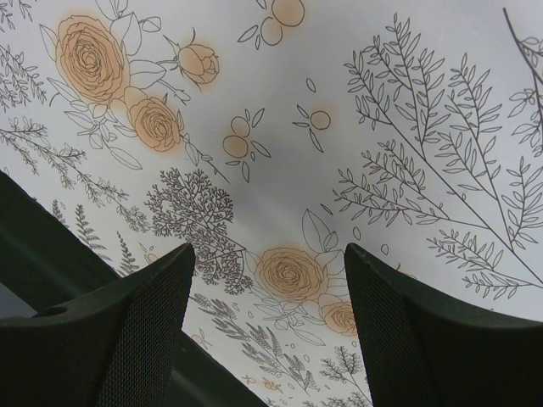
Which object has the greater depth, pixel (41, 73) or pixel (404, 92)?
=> pixel (41, 73)
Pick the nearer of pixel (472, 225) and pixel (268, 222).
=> pixel (472, 225)
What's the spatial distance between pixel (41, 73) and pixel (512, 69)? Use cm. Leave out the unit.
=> 20.9
